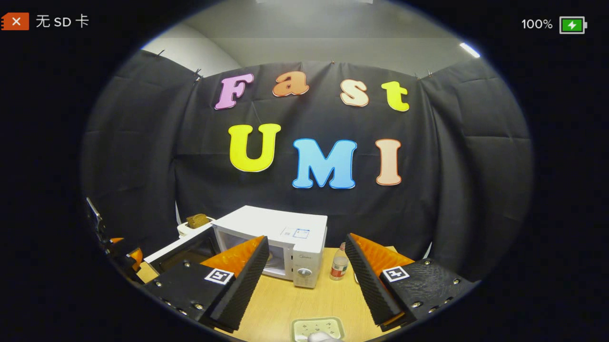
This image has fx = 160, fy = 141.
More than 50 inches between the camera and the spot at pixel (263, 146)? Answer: nope
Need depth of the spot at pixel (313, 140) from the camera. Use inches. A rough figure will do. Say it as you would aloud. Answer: thirty-two inches
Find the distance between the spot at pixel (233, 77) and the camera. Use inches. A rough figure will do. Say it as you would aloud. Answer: thirty-one inches
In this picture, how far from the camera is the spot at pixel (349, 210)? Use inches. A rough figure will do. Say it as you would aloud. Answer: thirty-two inches
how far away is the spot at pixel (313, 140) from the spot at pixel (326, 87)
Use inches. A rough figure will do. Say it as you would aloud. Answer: sixteen inches
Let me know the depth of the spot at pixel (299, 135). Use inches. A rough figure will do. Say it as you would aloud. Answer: thirty-two inches
